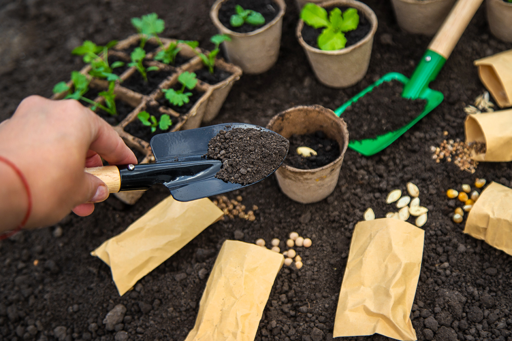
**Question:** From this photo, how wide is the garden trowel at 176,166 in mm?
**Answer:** 57 mm

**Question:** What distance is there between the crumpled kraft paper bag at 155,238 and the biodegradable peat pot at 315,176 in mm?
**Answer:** 162 mm

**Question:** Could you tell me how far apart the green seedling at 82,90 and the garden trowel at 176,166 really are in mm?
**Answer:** 189 mm

